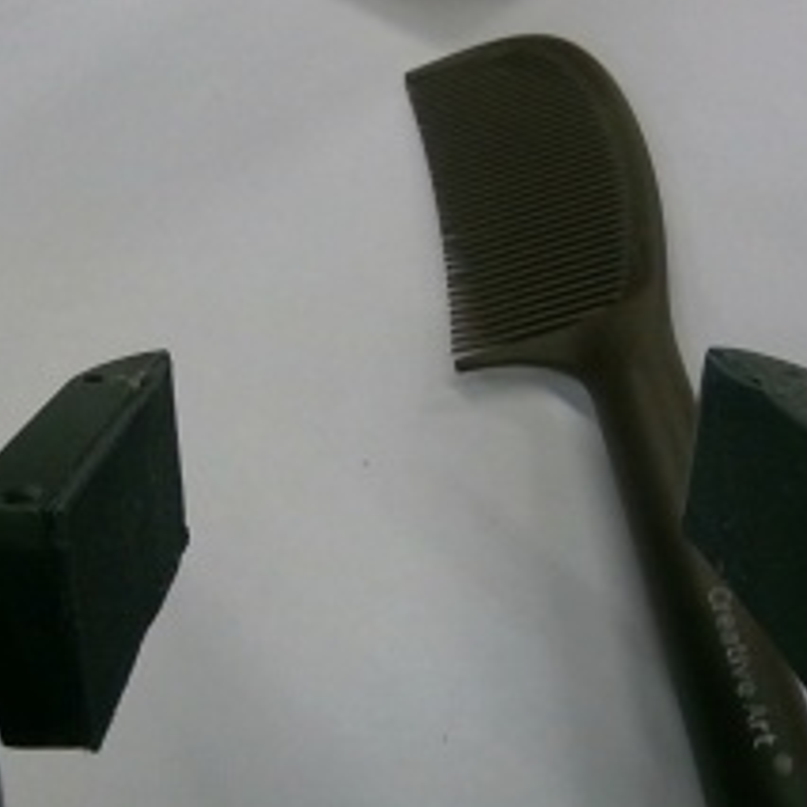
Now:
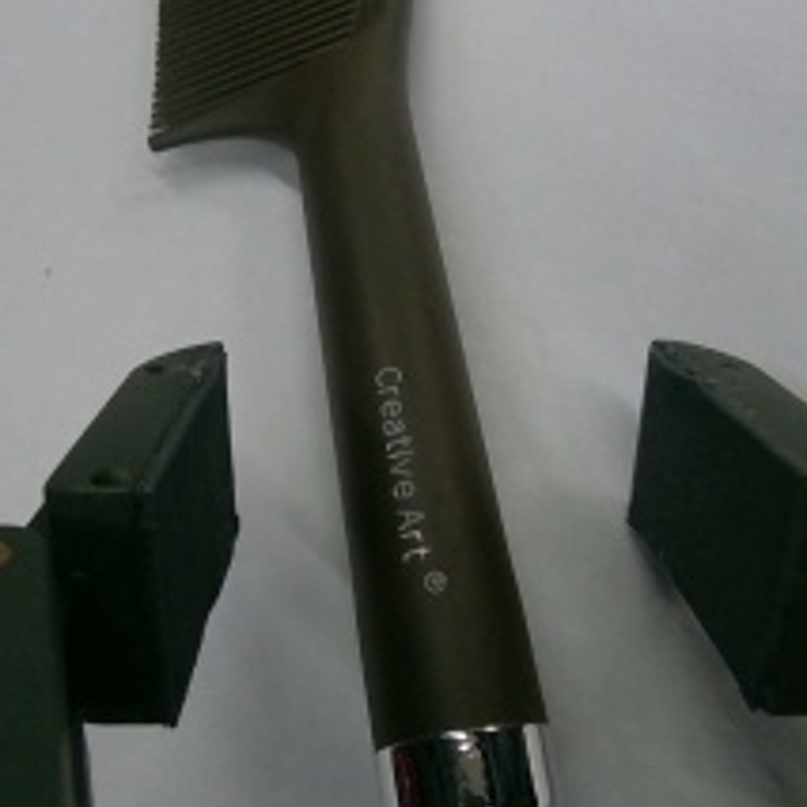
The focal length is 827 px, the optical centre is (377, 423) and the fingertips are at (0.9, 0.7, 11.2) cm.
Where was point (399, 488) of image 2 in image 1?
[741, 687]
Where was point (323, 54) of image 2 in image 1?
[608, 308]
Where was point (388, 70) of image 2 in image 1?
[661, 325]
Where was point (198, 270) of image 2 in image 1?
[493, 470]
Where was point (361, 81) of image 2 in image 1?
[645, 334]
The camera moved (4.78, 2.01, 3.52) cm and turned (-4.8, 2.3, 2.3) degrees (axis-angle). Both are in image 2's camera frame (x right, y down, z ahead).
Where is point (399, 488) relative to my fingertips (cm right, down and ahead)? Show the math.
In image 1: (741, 687)
Lens distortion: small
Corrected for the turn = (741, 687) rotated by (4.8, -2.3, -2.3) degrees = (703, 595)
Shift in x = 703 − 399 = 304 px
Pixels from centre = 703 − 377 = 326 px
Depth = (focal length × move right − pixels from centre × move ahead) ÷ shift = (827 × 4.78 − 326 × 3.52) ÷ 304 = (3953.06 − 1147.52) ÷ 304 = 2805.54 ÷ 304 = 9.2 cm
Right of the camera = (x − centre x) × depth ÷ focal length = (399 − 377) × 9.2 ÷ 827 = 0.2 cm
Down from the camera = (y − centre y) × depth ÷ focal length = (488 − 423) × 9.2 ÷ 827 = 0.7 cm
From the fingertips = (right, down, depth) − fingertips = (0.2, 0.7, 9.2) − (0.9, 0.7, 11.2) = (-0.7, 0.0, -2.0) cm
Is that point where the fingertips would close? yes
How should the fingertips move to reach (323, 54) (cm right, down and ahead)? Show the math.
In image 1: (608, 308)
Lens distortion: small
Corrected for the turn = (608, 308) rotated by (4.8, -2.3, -2.3) degrees = (570, 229)
Shift in x = 570 − 323 = 247 px
Pixels from centre = 570 − 377 = 193 px
Depth = (focal length × move right − pixels from centre × move ahead) ÷ shift = (827 × 4.78 − 193 × 3.52) ÷ 247 = (3953.06 − 679.36) ÷ 247 = 3273.7 ÷ 247 = 13.3 cm
Right of the camera = (x − centre x) × depth ÷ focal length = (323 − 377) × 13.3 ÷ 827 = -0.9 cm
Down from the camera = (y − centre y) × depth ÷ focal length = (54 − 423) × 13.3 ÷ 827 = -5.9 cm
From the fingertips = (right, down, depth) − fingertips = (-0.9, -5.9, 13.3) − (0.9, 0.7, 11.2) = (-1.8, -6.6, 2.1) cm
Is that point where the fingertips would close? no
